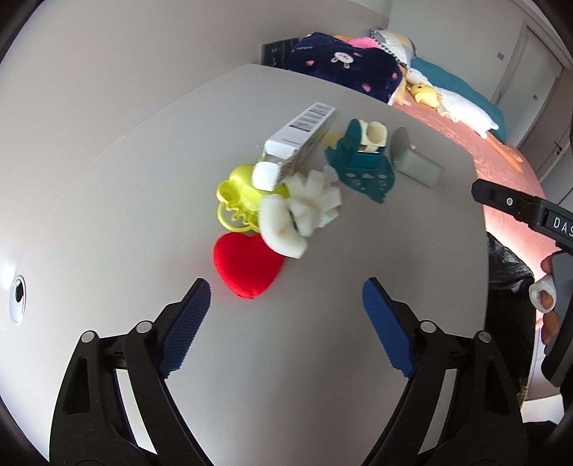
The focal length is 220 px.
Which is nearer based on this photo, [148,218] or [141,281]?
[141,281]

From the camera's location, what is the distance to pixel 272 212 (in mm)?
128

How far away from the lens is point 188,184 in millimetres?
191

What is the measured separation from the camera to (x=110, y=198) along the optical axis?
0.174 m

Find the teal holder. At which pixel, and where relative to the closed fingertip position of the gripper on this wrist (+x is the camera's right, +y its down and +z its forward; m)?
(362, 165), offset (0.079, -0.101, 0.086)

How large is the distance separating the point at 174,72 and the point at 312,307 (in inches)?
14.27

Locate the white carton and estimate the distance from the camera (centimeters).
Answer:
[304,140], 16.2 centimeters

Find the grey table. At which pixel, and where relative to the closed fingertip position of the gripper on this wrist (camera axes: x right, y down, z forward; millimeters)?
[322,358], offset (24, 52, -3)

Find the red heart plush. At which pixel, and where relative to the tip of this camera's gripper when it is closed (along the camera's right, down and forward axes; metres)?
(245, 265), offset (-0.025, -0.012, 0.003)

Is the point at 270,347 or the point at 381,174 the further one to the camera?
the point at 381,174

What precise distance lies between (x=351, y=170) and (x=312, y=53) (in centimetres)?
40.6

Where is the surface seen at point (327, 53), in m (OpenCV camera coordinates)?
(0.094, -0.413, 0.394)

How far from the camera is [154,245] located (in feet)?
0.514

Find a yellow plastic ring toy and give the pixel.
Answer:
[236,201]

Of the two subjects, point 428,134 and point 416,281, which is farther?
point 428,134

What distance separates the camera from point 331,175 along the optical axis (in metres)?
0.201

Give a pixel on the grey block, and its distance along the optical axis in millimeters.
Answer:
[417, 167], 206 millimeters

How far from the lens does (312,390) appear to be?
0.116 meters

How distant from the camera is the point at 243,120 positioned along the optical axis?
0.249 meters

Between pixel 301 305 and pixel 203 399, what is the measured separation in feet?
0.317

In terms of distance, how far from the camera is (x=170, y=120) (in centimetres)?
24.6

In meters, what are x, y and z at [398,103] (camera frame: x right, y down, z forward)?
(0.589, -0.666, 0.932)

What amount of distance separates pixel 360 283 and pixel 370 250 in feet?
0.103
